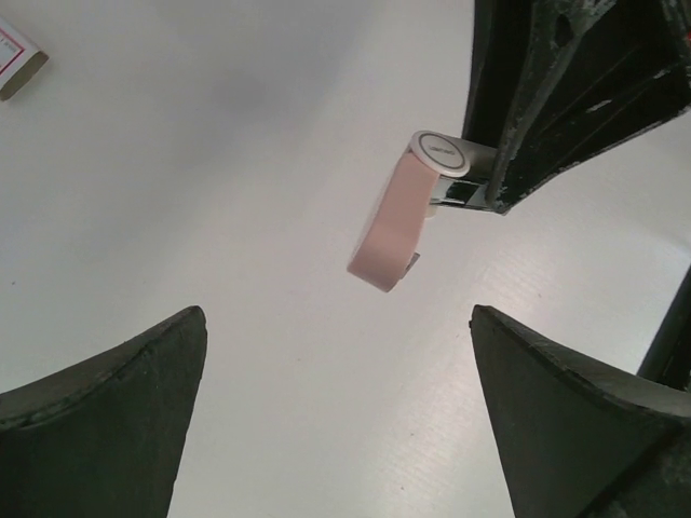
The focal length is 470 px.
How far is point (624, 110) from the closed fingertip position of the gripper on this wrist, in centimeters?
12.8

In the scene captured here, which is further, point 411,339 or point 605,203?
point 605,203

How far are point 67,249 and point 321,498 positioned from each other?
0.759ft

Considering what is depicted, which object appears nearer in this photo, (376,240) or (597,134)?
(376,240)

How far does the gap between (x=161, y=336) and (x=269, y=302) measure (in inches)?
7.74

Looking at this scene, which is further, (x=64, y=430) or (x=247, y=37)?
(x=247, y=37)

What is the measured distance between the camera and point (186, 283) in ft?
0.992

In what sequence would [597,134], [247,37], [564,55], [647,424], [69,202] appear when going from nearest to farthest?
[647,424] → [564,55] → [597,134] → [69,202] → [247,37]

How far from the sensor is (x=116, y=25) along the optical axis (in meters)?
0.302

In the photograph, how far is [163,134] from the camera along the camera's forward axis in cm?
30.4

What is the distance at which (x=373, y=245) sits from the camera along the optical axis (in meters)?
0.142

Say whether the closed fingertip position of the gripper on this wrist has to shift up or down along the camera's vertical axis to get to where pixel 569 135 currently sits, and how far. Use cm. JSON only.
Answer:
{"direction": "up", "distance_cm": 6.5}

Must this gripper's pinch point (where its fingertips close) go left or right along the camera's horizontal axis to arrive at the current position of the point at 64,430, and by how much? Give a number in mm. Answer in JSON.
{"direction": "left", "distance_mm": 42}

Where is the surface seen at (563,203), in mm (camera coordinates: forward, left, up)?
(348, -163, 42)

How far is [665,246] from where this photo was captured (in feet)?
1.185

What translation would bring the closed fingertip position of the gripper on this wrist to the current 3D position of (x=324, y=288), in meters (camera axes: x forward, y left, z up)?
(0.167, 0.012, -0.002)

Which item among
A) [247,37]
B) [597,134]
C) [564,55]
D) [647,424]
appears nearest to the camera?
[647,424]

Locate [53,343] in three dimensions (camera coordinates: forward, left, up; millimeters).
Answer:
(288, 183, -53)

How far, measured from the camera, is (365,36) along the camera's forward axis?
0.329 metres

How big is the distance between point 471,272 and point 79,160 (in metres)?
0.272

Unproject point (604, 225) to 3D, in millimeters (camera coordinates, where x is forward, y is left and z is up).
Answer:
(353, -197, 26)

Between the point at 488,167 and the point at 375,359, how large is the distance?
6.69 inches

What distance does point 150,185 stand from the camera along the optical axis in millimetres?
301

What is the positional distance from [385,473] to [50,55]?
353mm

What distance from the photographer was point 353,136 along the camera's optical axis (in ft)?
1.065

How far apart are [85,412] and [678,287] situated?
417 mm

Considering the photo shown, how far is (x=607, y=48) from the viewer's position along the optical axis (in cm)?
15.1
